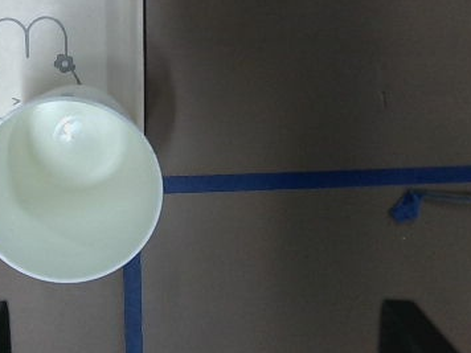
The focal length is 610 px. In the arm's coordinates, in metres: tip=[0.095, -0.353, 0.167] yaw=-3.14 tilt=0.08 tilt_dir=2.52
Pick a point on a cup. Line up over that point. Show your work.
Cup: pixel (65, 191)
Going straight down, the gripper lands at: (156, 148)
Error right in the image ≈ -0.048 m
Error up in the image ≈ -0.020 m
Image right, in the arm's axes = (cos(yaw), sin(yaw)) = (cos(-3.14), sin(-3.14)) = (-1.000, -0.002)
Image up, in the arm's axes = (-sin(yaw), cos(yaw)) = (0.002, -1.000)
Move = error right × image right + error up × image up = -0.048 × (-1.000, -0.002) + (-0.020) × (0.002, -1.000) = (0.048, 0.020) m
Goal = tip + move = (0.095, -0.353) + (0.048, 0.020) = (0.143, -0.333) m
Distance to move = √(0.048² + 0.020²) = 0.052 m
Lined up before moving (within 0.02 m)? 0.052 ≥ 0.02, so no
